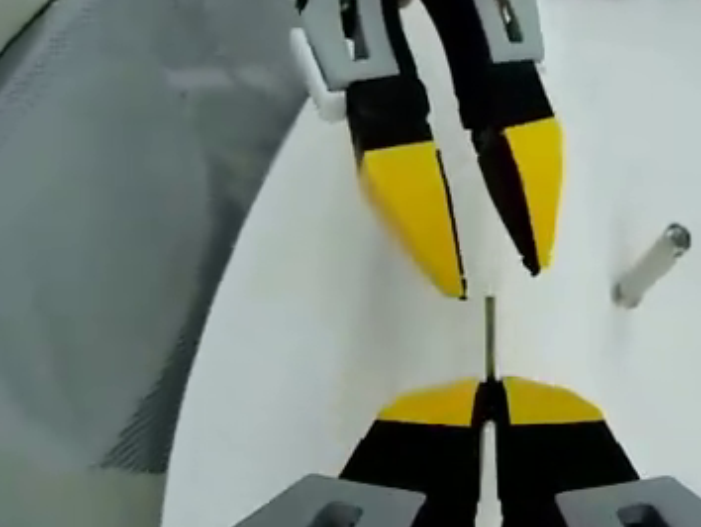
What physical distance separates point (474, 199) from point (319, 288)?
9.8 centimetres

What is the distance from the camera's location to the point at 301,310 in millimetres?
216

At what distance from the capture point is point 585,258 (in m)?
0.20

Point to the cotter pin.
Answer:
[488,339]

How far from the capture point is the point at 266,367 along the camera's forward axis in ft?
0.68

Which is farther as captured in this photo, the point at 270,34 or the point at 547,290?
the point at 270,34

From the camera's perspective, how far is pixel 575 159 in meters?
0.22

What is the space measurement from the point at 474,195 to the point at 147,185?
0.629 feet

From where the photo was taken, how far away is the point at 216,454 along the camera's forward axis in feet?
0.63

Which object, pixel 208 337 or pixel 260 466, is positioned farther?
pixel 208 337

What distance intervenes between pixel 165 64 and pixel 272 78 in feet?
0.30

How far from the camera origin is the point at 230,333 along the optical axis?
8.56 inches

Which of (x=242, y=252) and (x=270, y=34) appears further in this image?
(x=270, y=34)

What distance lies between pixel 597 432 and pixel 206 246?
0.24 m

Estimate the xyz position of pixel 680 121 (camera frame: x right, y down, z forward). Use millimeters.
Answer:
(232, -98, 220)

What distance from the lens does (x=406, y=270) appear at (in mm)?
214

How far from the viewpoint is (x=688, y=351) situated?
16.1 centimetres

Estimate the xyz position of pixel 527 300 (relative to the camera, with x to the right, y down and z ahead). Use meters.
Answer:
(0.086, 0.020, 0.194)
